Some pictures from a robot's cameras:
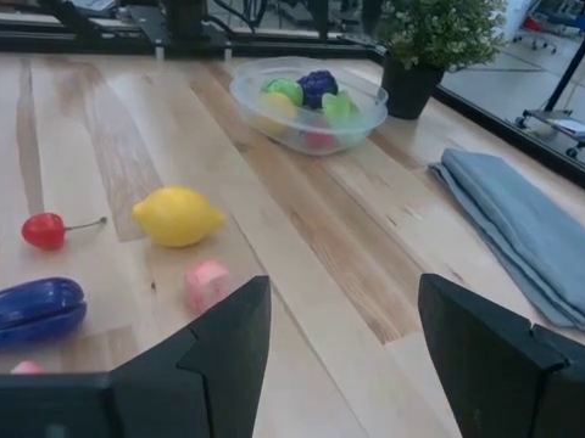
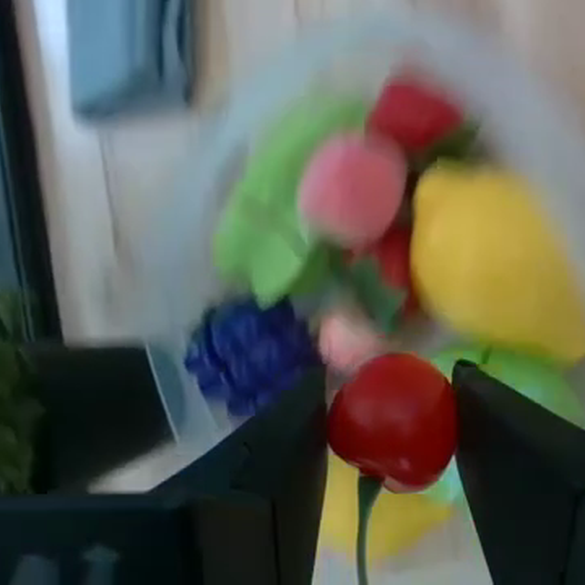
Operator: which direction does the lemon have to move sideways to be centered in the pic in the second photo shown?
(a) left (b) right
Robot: (a) left
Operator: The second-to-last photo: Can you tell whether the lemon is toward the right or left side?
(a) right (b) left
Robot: (b) left
